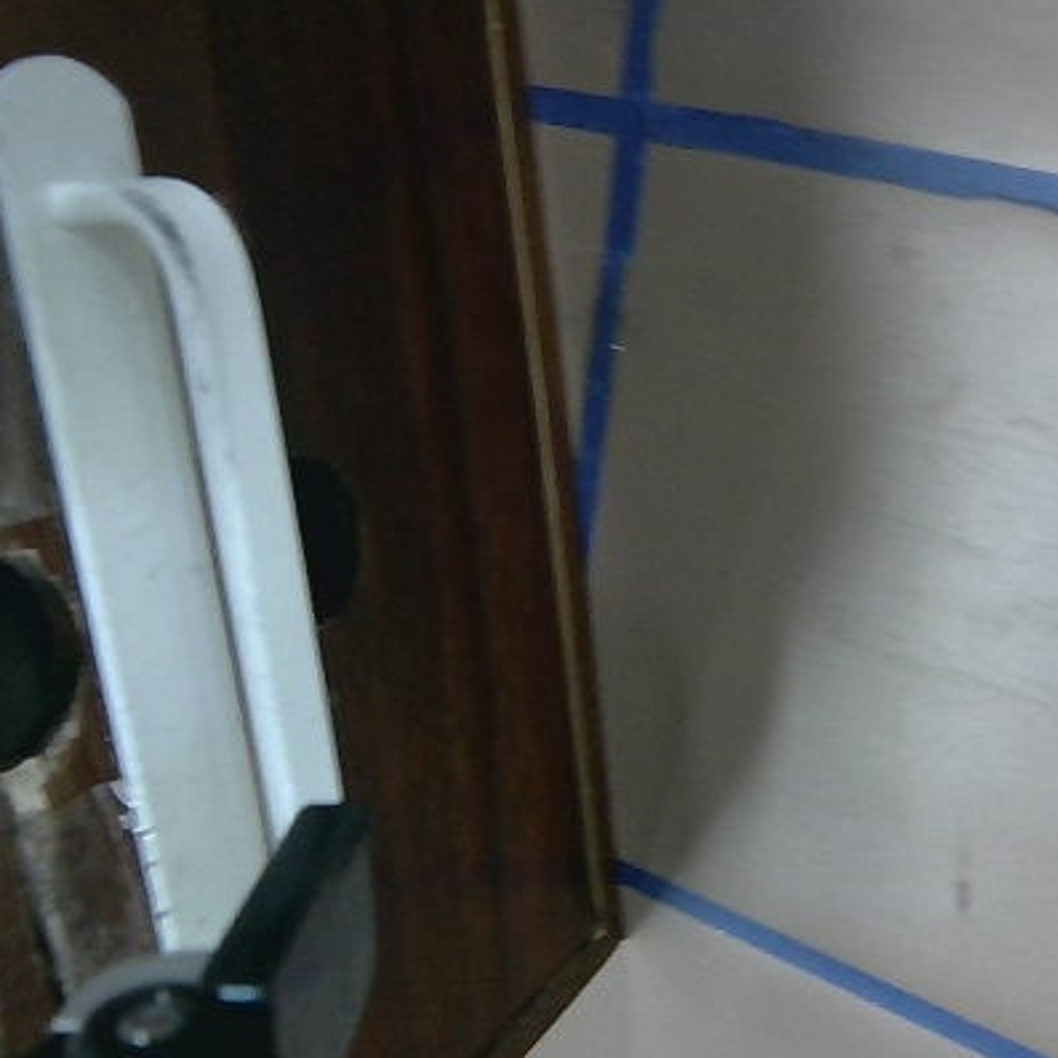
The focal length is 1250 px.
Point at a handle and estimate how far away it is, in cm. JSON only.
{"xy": [139, 313], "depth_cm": 22.3}
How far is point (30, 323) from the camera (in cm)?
20.8
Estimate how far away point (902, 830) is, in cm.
35.7
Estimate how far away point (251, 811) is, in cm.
25.4
